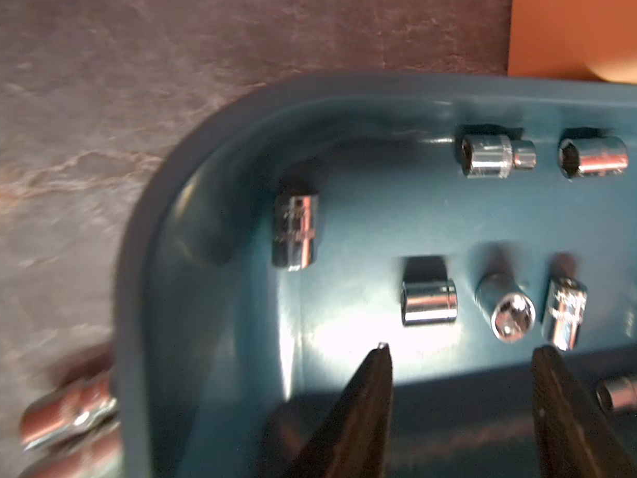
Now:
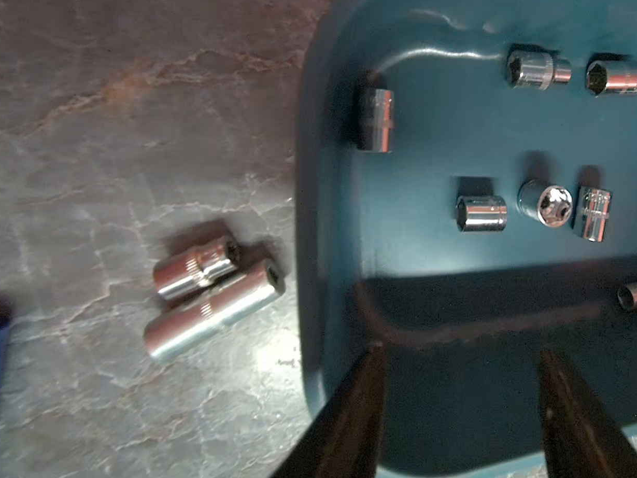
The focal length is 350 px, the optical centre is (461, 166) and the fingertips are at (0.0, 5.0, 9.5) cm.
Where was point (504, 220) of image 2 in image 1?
[455, 313]
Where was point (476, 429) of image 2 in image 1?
out of view
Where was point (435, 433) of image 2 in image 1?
out of view
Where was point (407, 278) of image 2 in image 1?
[340, 392]
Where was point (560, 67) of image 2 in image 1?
[522, 151]
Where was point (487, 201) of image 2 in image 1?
[437, 288]
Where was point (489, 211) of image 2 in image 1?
[438, 302]
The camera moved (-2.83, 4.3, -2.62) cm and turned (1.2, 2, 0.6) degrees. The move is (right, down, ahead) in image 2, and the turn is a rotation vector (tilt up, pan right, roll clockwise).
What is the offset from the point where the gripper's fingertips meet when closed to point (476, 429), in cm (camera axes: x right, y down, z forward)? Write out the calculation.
In image 1: out of view, so can't triangulate
Depth: about 13.6 cm
Right of the camera: about 0.6 cm
Down from the camera: about 9.6 cm
From the fingertips = (right, down, depth) - fingertips = (0.6, 9.6, 13.6) - (0.0, 5.0, 9.5) = (0.6, 4.6, 4.1) cm
Between the fingers? no
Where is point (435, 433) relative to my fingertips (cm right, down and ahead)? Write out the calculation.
In image 1: out of view, so can't triangulate
Depth: about 13.2 cm
Right of the camera: about -1.0 cm
Down from the camera: about 9.5 cm
From the fingertips = (right, down, depth) - fingertips = (-1.0, 9.5, 13.2) - (0.0, 5.0, 9.5) = (-1.0, 4.5, 3.7) cm
Between the fingers? no
